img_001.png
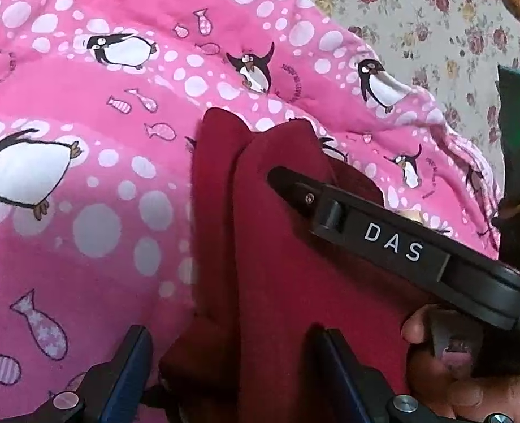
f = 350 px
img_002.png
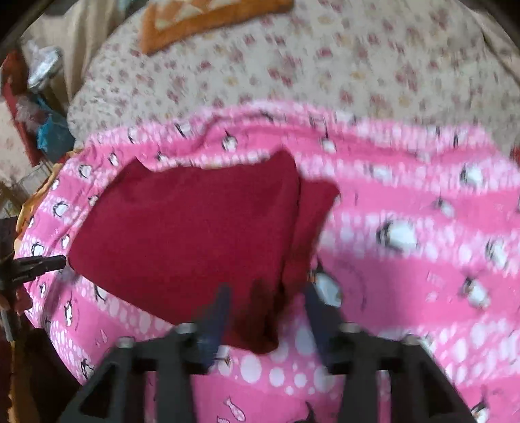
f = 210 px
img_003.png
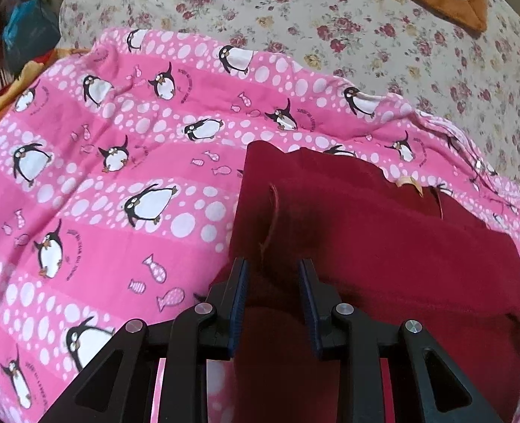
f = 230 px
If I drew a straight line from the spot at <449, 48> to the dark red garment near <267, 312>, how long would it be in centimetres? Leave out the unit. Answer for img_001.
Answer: 38.1
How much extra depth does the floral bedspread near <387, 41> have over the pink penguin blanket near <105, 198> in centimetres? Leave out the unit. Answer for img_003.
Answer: 4.8
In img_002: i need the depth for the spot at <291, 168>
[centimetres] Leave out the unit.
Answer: 27.1
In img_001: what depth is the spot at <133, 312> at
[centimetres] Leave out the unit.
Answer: 11.3
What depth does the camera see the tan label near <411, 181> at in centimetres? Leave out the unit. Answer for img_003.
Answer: 25.0
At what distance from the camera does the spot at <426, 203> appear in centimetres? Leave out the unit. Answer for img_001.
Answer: 36.1
